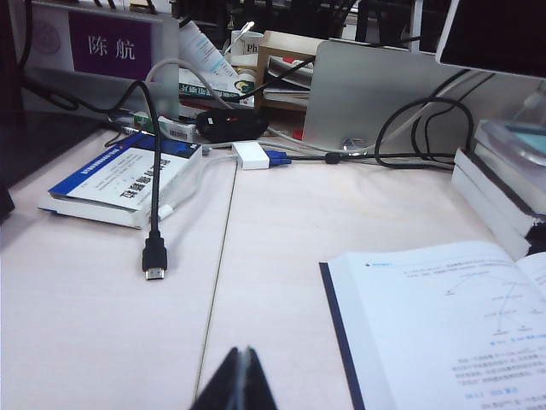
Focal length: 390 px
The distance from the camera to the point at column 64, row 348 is 26.4 centimeters.
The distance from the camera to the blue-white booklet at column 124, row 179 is 42.3 centimeters.
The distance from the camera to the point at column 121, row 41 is 54.4 centimeters.
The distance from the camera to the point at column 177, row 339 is 28.2 centimeters.
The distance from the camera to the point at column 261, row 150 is 56.9 centimeters.
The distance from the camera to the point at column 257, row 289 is 33.8 centimeters.
